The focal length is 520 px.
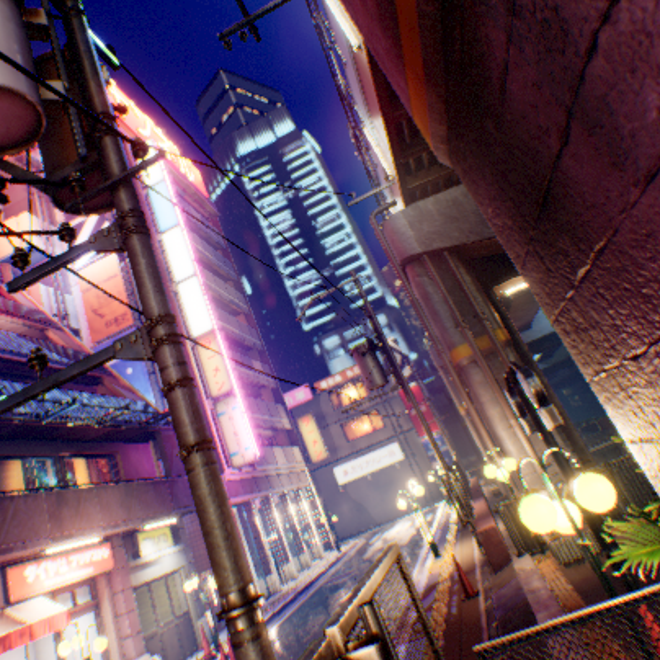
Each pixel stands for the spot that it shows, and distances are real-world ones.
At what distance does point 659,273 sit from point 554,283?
118 centimetres

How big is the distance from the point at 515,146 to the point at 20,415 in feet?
47.2

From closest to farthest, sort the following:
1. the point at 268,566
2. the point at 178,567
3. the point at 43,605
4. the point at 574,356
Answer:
the point at 574,356
the point at 43,605
the point at 178,567
the point at 268,566

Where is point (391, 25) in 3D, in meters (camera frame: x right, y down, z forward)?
(0.40, -2.02, 3.29)

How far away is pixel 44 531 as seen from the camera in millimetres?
12586

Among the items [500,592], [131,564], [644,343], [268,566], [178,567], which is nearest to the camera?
[644,343]

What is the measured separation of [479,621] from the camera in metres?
10.4

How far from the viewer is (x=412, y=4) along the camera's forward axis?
2673mm

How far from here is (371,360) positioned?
19154 millimetres

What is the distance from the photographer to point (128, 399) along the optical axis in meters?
20.3

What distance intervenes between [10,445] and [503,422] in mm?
13297

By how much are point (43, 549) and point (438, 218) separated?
13480mm

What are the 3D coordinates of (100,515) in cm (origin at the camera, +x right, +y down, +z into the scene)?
(-646, 508, 1471)

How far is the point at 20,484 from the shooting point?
1485 centimetres

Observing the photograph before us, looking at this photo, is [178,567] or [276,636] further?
[178,567]

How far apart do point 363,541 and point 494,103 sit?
37280mm

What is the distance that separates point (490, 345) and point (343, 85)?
796cm

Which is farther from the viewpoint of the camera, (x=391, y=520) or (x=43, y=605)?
(x=391, y=520)

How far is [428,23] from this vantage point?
8.84 ft

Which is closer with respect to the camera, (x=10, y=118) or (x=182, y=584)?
(x=10, y=118)

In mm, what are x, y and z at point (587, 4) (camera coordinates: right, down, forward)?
(738, -946, 1489)

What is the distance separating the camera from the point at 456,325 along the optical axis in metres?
14.8

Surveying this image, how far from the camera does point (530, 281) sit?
3.58 meters
